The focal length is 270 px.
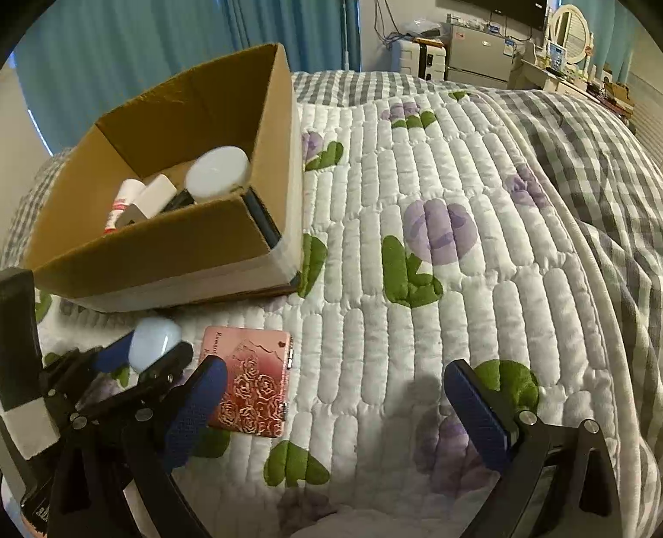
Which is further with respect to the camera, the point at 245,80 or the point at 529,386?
the point at 245,80

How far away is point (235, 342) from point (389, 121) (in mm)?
239

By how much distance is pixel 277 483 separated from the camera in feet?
0.395

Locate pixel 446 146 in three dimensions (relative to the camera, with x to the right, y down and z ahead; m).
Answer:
(0.089, -0.098, 0.180)

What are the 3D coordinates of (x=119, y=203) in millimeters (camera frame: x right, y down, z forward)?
(-220, -71, 206)

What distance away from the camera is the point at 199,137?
0.240 meters

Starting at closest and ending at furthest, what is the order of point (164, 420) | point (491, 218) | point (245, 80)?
point (164, 420) < point (491, 218) < point (245, 80)

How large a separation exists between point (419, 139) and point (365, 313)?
0.151 meters

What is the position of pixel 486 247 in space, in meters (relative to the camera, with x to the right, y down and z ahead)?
(0.087, -0.013, 0.132)

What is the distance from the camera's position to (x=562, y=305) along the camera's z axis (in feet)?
0.302

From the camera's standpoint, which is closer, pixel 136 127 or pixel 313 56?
pixel 136 127

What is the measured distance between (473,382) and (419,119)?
0.747 feet

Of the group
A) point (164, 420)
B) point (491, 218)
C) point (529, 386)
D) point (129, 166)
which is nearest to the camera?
point (164, 420)

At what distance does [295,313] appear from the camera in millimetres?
180

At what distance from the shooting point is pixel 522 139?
150 millimetres

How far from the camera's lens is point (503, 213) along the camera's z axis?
13.6 cm

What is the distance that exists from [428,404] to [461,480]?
4.4 centimetres

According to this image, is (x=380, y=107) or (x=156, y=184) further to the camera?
(x=380, y=107)

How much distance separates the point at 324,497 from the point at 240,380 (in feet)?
0.299

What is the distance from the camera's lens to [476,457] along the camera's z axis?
0.080 m

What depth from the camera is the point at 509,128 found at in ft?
0.522

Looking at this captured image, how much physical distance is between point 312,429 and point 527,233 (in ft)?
0.558

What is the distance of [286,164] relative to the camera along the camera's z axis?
0.484 feet
